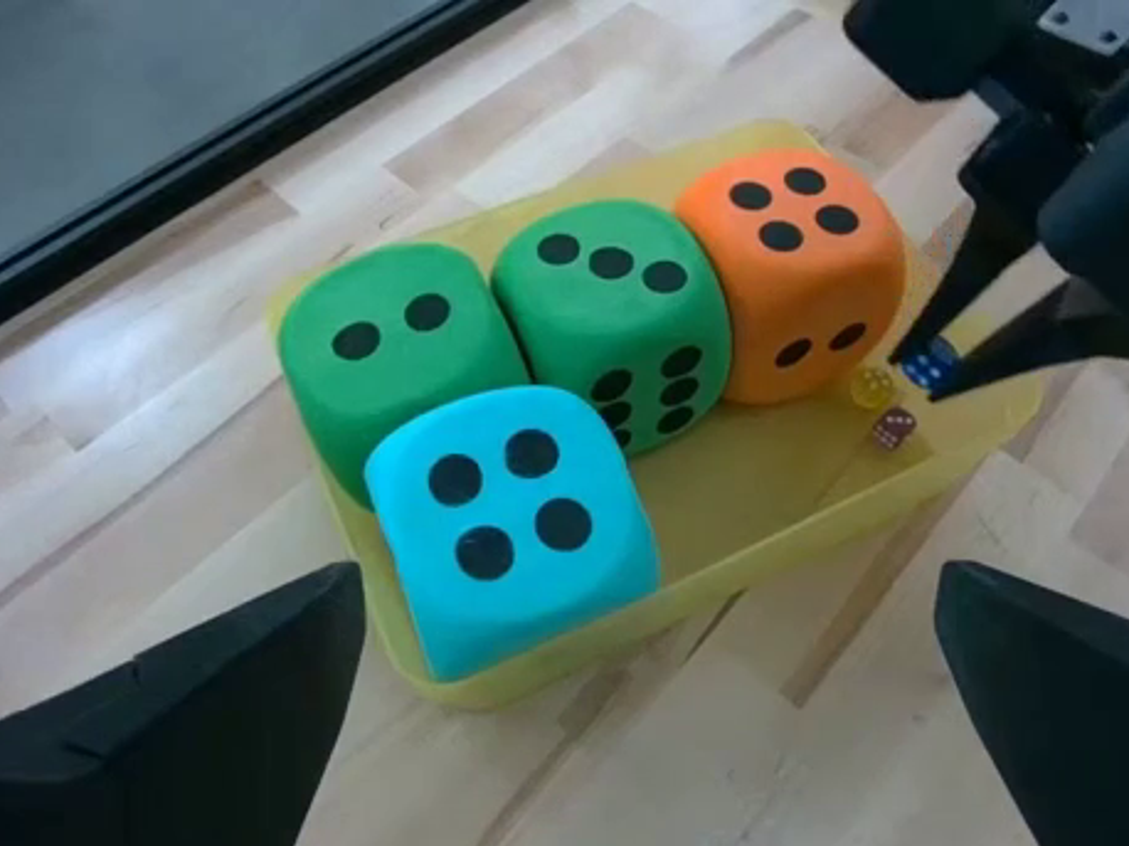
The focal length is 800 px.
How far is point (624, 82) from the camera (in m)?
0.490
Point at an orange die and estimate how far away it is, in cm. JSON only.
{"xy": [790, 272], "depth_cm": 30.2}
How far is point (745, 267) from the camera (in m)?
0.306
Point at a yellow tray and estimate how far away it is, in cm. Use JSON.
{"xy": [526, 647], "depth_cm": 23.9}
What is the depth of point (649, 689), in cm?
30.3
